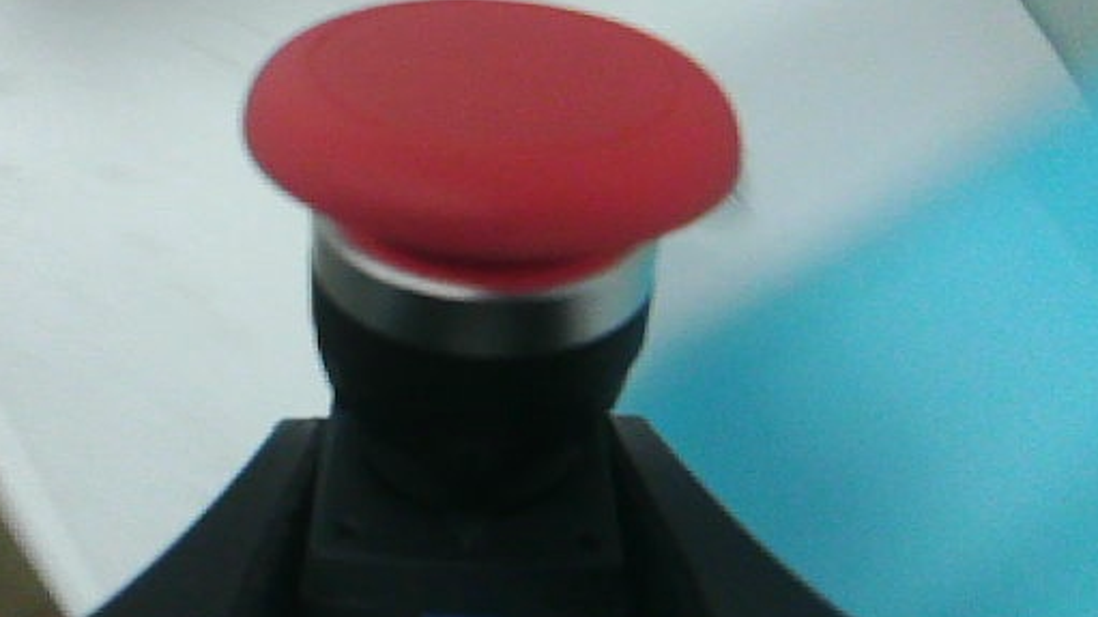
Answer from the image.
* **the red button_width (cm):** 4.1
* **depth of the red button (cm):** 8.3
